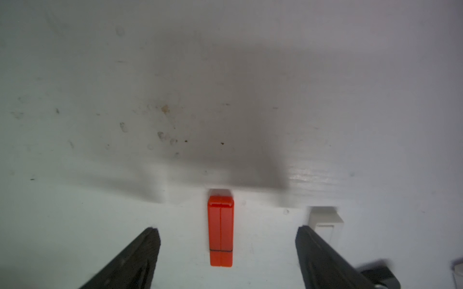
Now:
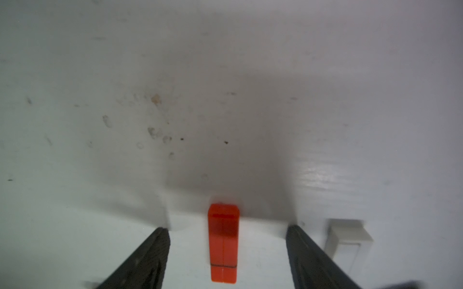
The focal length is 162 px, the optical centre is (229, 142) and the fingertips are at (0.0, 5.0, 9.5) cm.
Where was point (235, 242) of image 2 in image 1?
[231, 228]
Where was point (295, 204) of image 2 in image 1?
[281, 194]
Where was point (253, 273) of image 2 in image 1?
[246, 258]
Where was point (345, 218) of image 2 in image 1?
[322, 205]
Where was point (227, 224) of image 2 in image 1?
[224, 213]
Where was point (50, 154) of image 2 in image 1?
[71, 156]
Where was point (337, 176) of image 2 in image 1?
[313, 170]
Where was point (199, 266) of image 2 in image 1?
[199, 253]
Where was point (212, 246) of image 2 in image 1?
[211, 233]
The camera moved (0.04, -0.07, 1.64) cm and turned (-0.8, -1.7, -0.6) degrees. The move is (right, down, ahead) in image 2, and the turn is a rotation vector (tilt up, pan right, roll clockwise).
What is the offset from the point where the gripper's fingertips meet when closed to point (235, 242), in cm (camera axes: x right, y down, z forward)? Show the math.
Match in image 1: (231, 228)
Lens distortion: small
Without the rotation = (231, 228) rotated by (0.8, 1.7, 0.6) degrees = (235, 225)
Parallax in y = 225 − 242 = -17 px
Pixels from centre = 225 − 142 = 83 px
Depth = (focal length × move down − pixels from centre × move ahead) ÷ parallax = (162 × (-0.07) − 83 × 1.64) ÷ (-17) = (-11.34 − 136.12) ÷ (-17) = -147.46 ÷ (-17) = 8.7 cm
Right of the camera ≈ 0.3 cm
Down from the camera ≈ 5.0 cm
Offset = (right, down, depth) − fingertips = (0.3, 5.0, 8.7) − (0.0, 5.0, 9.5) = (0.3, 0.0, -0.8) cm
Between the fingers? yes
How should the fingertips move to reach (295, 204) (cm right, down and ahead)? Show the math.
Match in image 1: (281, 194)
Lens distortion: small
Without the rotation = (281, 194) rotated by (0.8, 1.7, 0.6) degrees = (286, 193)
Parallax in y = 193 − 204 = -11 px
Pixels from centre = 193 − 142 = 51 px
Depth = (focal length × move down − pixels from centre × move ahead) ÷ parallax = (162 × (-0.07) − 51 × 1.64) ÷ (-11) = (-11.34 − 83.64) ÷ (-11) = -94.98 ÷ (-11) = 8.6 cm
Right of the camera ≈ 3.5 cm
Down from the camera ≈ 3.1 cm
Offset = (right, down, depth) − fingertips = (3.5, 3.1, 8.6) − (0.0, 5.0, 9.5) = (3.5, -1.9, -0.9) cm
Between the fingers? no
